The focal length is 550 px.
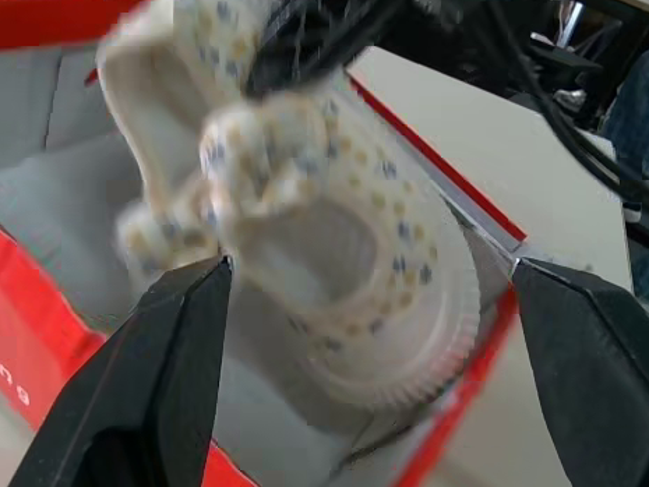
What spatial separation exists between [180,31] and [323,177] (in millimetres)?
62

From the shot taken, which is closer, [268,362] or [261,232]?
[261,232]

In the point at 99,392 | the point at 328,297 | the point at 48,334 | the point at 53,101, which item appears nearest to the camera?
the point at 99,392

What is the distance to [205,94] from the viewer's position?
18.0 cm

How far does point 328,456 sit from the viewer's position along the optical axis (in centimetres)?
20.8

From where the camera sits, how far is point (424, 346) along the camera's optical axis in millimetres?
197

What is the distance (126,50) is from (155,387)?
138 mm

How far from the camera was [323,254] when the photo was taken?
188mm

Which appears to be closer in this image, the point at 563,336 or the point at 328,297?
the point at 563,336

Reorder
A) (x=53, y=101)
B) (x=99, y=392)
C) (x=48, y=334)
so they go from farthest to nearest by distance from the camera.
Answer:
(x=53, y=101) > (x=48, y=334) > (x=99, y=392)

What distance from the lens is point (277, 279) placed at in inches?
7.36

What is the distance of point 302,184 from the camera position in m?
0.168

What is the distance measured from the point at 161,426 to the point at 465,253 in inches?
6.21

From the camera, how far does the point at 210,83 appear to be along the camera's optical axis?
177 millimetres

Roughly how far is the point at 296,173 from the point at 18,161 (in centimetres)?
15.5

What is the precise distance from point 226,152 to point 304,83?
3.9 cm

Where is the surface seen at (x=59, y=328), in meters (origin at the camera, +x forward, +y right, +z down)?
(0.139, -0.067, 0.022)

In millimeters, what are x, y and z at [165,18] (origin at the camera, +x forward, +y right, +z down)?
(167, -48, -68)

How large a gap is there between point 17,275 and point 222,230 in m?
0.057

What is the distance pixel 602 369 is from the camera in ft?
0.235

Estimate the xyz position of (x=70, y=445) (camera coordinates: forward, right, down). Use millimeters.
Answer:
(60, -28, 22)

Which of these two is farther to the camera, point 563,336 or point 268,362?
point 268,362

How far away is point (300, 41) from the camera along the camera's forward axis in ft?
0.554
